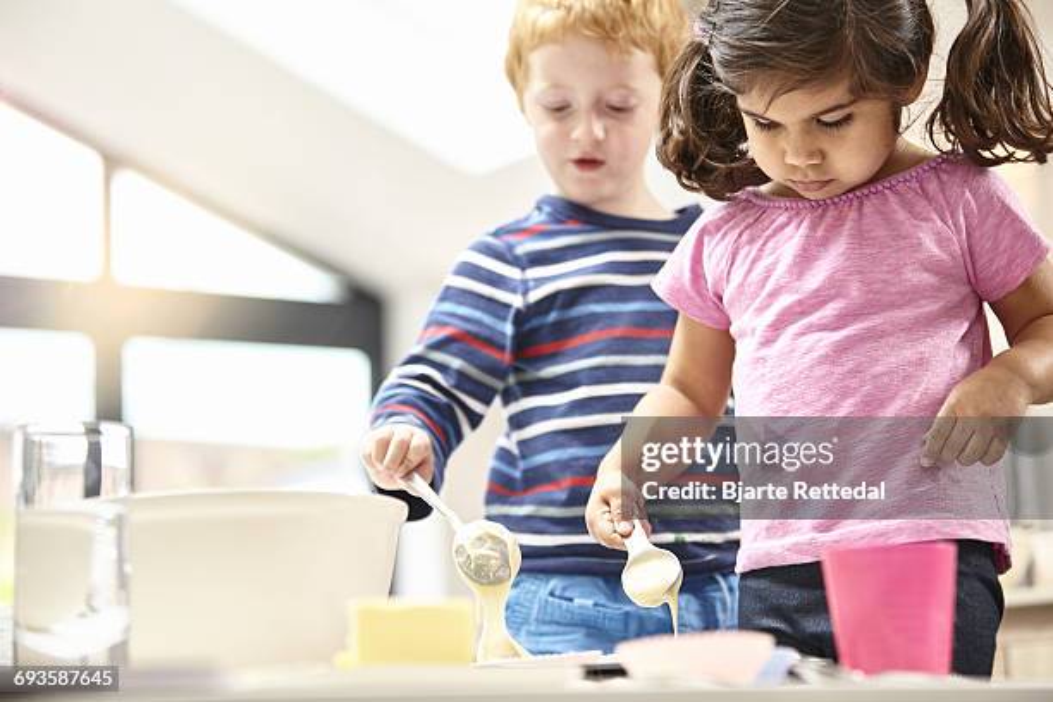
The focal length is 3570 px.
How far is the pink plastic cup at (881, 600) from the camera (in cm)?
219.9
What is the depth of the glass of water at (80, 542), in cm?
225.3
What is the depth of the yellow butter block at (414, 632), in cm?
218.5
